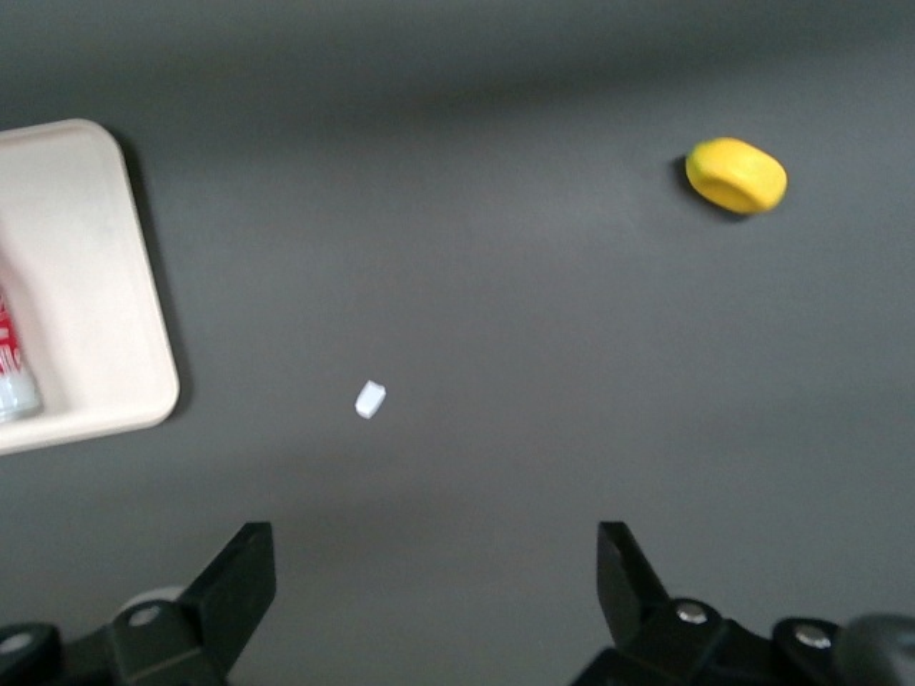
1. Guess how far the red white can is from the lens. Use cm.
48.4 cm.
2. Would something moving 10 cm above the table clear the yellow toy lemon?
Yes.
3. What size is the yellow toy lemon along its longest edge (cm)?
8.4 cm.
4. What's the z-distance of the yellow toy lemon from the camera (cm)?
44.6 cm.
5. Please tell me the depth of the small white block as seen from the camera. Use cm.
50.4 cm.
